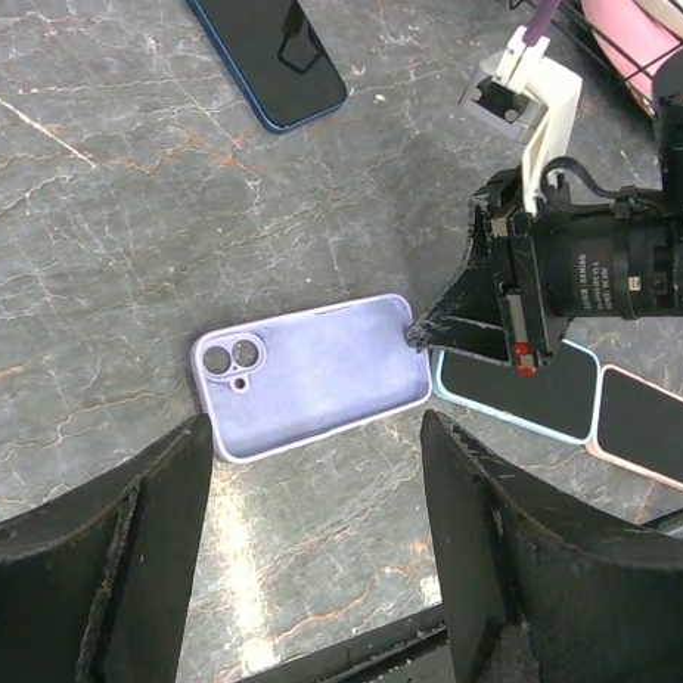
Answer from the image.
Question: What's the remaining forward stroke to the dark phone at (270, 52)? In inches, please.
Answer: ~12.2in

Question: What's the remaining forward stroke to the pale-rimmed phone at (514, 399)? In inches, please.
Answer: ~6.3in

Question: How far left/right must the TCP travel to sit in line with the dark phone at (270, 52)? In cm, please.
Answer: 3.1cm left

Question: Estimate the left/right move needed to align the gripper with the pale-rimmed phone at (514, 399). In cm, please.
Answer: 13.9cm right

